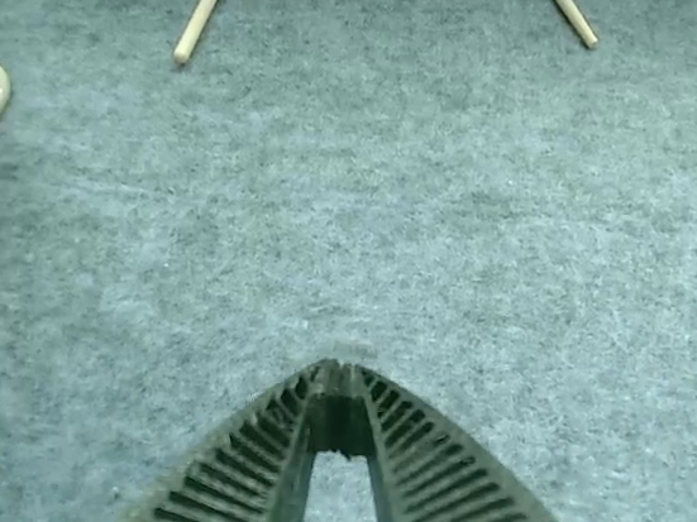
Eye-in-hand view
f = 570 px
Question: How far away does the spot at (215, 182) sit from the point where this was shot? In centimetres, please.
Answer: 21.4 centimetres.

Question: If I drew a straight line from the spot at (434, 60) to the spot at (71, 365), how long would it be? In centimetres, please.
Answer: 18.5 centimetres.

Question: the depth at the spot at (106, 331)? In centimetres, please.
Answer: 18.7 centimetres.

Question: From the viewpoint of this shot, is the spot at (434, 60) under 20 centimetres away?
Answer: Nope.

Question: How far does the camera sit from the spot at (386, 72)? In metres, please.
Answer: 0.243 metres.

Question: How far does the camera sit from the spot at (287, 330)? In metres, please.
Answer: 0.190 metres.

